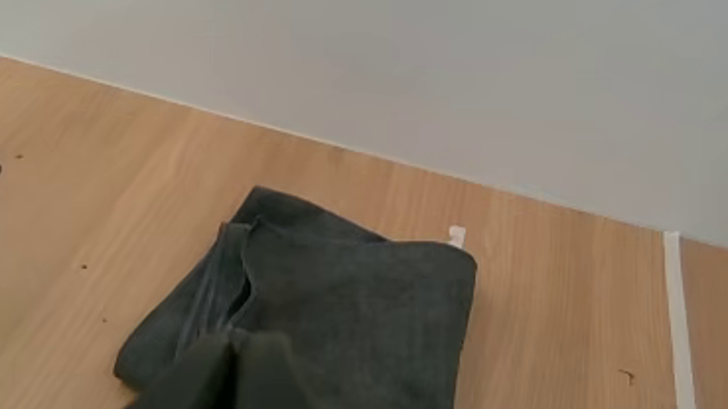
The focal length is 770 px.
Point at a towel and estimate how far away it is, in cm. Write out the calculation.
Location: (336, 309)
Opposite edges: (190, 273), (454, 385)
Size in the image = sqrt((454 - 190)**2 + (385 - 273)**2) = 287 px
Real size ~ 18.3 cm
Distance from the camera = focal length * real size / size in the image = 770 * 18.3 / 287 = 49.1 cm
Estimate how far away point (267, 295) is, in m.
0.495
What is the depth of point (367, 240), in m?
0.545
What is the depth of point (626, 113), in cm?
55.5
